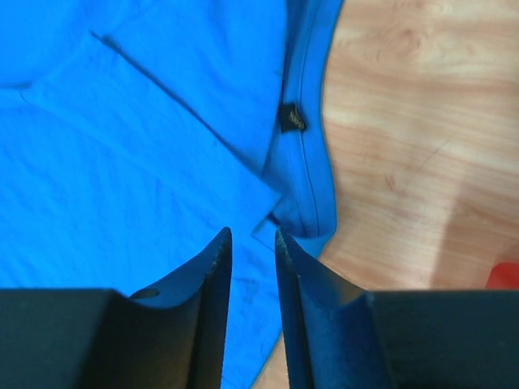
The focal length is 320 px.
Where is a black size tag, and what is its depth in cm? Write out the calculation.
Pixel: (290, 119)
Endpoints: (290, 103), (293, 129)
Size in the image = sqrt((293 - 290)^2 + (129 - 103)^2) = 26 px
True size: about 1.5 cm
Distance from the camera = focal length * true size / size in the image = 320 * 1.5 / 26 = 18.5 cm
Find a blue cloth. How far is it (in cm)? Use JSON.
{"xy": [143, 142], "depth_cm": 21.8}
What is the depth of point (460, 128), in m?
0.16
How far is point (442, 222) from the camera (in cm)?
17.3
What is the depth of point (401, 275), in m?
0.18
